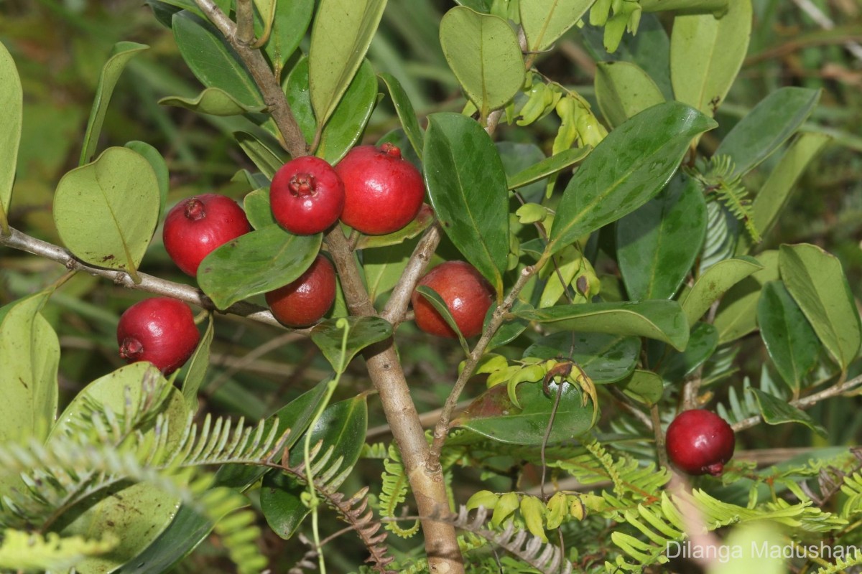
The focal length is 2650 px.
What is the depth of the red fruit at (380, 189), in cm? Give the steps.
Endpoints: (382, 143), (382, 235)
Physical size ≈ 2.8 cm
Size in pixels = 235 - 143 = 92 px
Depth = focal length * physical size / size in pixels = 2650 * 2.8 / 92 = 80.7 cm
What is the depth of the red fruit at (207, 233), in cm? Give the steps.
Endpoints: (169, 256), (236, 202)
Physical size ≈ 2.7 cm
Size in pixels = sqrt((236 - 169)^2 + (256 - 202)^2) = 86 px
Depth = focal length * physical size / size in pixels = 2650 * 2.7 / 86 = 83.2 cm
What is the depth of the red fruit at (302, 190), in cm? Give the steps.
Endpoints: (307, 155), (307, 235)
Physical size ≈ 2.4 cm
Size in pixels = 235 - 155 = 80 px
Depth = focal length * physical size / size in pixels = 2650 * 2.4 / 80 = 79.5 cm
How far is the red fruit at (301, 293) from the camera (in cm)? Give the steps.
Endpoints: (273, 316), (335, 270)
Physical size ≈ 2.4 cm
Size in pixels = sqrt((335 - 273)^2 + (316 - 270)^2) = 77 px
Depth = focal length * physical size / size in pixels = 2650 * 2.4 / 77 = 82.6 cm
